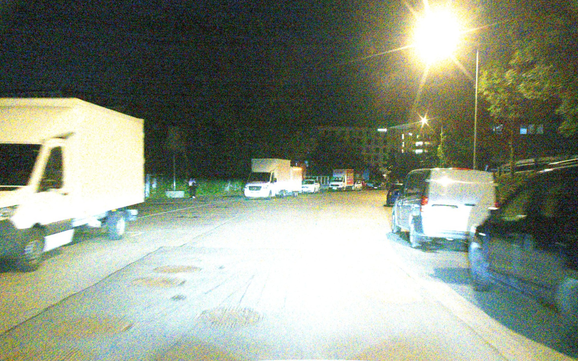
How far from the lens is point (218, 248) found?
11593 millimetres

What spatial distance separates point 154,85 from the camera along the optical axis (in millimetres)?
35954

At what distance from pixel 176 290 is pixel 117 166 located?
18.6 feet

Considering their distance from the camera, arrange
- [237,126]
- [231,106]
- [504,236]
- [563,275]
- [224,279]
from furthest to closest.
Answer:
[231,106], [237,126], [224,279], [504,236], [563,275]

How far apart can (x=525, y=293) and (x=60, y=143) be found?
26.9 feet

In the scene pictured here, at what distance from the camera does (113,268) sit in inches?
347

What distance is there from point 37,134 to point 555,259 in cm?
836

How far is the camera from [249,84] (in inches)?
1704

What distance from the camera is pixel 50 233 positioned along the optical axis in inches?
341

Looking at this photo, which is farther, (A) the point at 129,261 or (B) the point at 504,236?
(A) the point at 129,261

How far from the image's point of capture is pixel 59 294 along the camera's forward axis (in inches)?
269

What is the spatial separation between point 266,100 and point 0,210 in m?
36.3

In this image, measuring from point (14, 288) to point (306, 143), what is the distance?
49.9 meters

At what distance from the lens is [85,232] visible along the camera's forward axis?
40.5 ft

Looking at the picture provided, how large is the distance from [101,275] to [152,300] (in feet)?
7.05

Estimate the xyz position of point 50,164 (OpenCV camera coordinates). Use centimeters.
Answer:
(-426, -27, 888)

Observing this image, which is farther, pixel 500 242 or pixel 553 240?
pixel 500 242

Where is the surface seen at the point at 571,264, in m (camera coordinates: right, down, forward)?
(2.76, 0.78, 4.82)

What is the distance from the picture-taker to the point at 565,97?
15.6 m

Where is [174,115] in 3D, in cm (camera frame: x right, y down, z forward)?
(-854, -464, 3703)

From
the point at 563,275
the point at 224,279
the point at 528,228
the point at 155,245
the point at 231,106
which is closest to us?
the point at 563,275

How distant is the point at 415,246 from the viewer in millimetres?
11960
